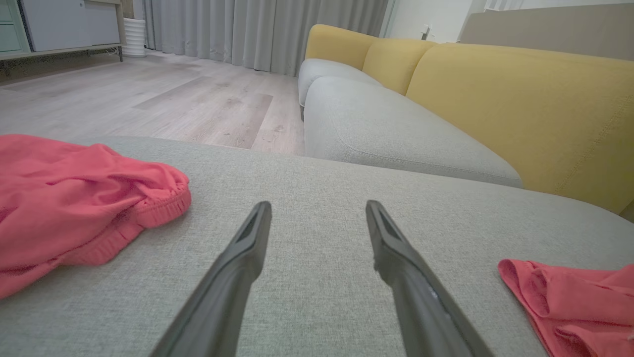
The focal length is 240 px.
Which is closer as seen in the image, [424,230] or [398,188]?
[424,230]

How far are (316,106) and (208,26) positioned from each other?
9.828 ft

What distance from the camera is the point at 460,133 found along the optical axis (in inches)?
32.55

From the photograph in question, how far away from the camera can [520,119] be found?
0.738 metres

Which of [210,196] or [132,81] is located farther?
[132,81]

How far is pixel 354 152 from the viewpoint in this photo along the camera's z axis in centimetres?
57.0

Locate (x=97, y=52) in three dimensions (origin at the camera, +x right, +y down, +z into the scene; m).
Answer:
(-2.181, -1.361, 2.293)

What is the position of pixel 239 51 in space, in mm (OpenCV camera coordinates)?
(-1027, -1845, 3208)

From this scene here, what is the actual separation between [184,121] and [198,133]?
0.610ft

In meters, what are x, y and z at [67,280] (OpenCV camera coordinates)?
(-0.158, 0.058, 0.145)

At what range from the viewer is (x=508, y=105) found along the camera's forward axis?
791 millimetres

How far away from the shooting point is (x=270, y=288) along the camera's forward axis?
0.168 m

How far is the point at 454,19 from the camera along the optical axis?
1.648m

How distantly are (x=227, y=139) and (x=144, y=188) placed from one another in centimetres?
113.4

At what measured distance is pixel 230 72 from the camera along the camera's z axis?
9.084 ft

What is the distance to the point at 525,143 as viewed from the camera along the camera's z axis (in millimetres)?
710

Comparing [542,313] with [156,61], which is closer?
[542,313]

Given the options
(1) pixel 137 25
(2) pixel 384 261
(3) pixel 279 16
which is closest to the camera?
(2) pixel 384 261

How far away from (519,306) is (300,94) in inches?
69.72

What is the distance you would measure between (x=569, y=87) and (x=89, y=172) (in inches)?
39.06

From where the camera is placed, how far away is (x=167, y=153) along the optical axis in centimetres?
31.4

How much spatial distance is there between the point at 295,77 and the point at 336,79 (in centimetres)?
222.7

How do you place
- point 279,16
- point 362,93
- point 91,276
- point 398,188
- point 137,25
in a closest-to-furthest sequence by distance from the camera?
point 91,276, point 398,188, point 362,93, point 137,25, point 279,16
